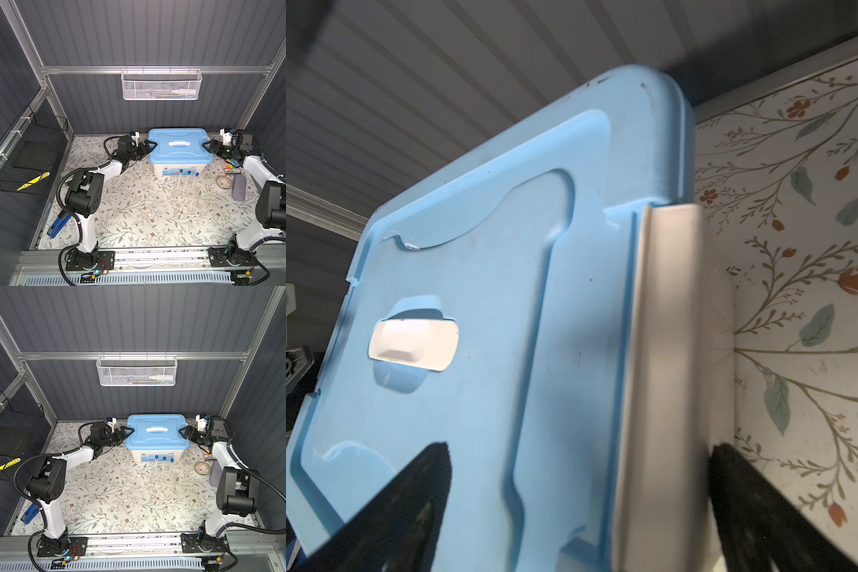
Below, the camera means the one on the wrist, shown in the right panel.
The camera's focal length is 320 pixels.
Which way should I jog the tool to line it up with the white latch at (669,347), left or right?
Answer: Right!
